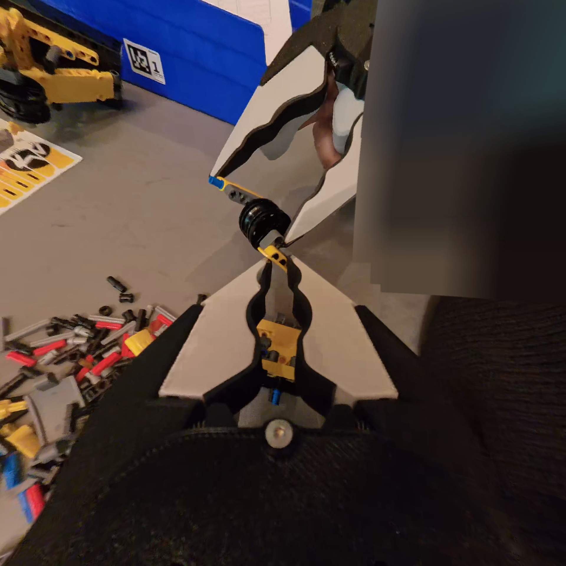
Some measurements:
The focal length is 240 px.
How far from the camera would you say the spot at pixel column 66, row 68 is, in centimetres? roughly 22.4 centimetres
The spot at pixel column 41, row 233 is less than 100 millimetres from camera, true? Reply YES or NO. NO
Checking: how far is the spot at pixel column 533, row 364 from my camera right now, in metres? roughly 0.144 metres
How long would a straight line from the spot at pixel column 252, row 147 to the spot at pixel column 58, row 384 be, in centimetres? roughly 19.2 centimetres
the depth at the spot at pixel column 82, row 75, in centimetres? roughly 21.7 centimetres
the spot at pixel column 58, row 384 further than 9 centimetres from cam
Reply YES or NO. YES
